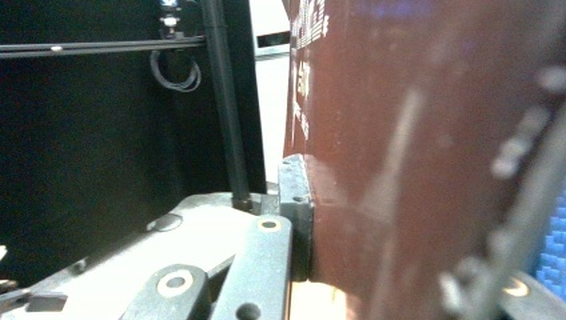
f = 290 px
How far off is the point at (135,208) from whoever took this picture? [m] approximately 1.54 meters
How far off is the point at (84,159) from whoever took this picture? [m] approximately 1.28 meters
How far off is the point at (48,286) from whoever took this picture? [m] approximately 1.29 meters
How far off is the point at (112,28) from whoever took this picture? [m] approximately 1.29 meters
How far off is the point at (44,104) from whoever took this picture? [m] approximately 1.13 meters
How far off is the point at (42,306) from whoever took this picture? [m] approximately 0.36 meters
